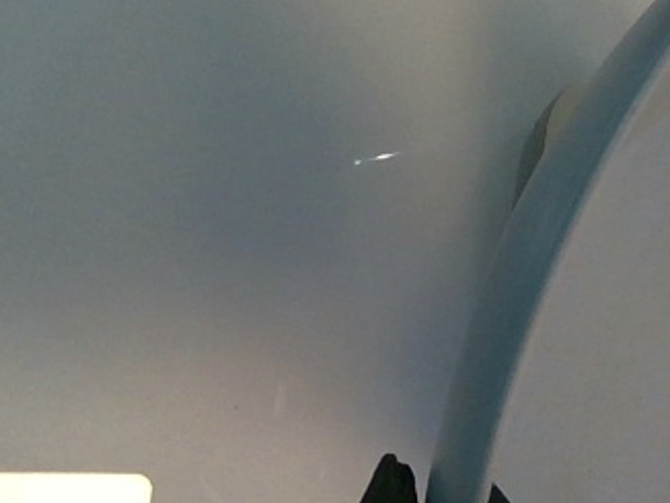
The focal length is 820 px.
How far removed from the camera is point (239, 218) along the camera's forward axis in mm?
390

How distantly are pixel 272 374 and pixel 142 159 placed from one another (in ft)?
0.38

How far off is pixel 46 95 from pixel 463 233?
0.23m

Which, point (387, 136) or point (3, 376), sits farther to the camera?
point (387, 136)

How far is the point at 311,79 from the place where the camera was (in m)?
0.42

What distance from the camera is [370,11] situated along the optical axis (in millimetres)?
437

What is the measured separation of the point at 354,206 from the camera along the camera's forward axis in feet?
1.39

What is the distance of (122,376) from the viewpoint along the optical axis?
0.35 m

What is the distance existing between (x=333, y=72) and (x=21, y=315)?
0.19 m

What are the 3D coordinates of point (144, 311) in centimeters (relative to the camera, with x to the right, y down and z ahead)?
(-8.4, 2.6, 36.2)

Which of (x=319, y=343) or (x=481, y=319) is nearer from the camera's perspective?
(x=481, y=319)

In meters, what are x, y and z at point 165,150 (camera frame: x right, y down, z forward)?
(-0.076, -0.045, 0.374)

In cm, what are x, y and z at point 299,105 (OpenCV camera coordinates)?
(-1.8, -7.2, 41.1)

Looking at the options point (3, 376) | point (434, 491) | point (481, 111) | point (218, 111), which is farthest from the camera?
point (481, 111)

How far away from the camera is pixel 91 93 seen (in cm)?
35.8

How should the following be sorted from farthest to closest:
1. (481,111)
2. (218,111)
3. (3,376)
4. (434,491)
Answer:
(481,111)
(218,111)
(3,376)
(434,491)

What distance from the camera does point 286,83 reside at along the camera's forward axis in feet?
1.34

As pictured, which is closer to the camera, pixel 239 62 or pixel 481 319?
pixel 481 319

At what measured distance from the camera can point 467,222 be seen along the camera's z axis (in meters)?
0.46

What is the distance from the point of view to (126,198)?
362 millimetres

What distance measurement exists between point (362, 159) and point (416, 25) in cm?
8.3

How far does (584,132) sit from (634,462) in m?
0.06

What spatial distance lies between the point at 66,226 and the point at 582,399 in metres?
0.28
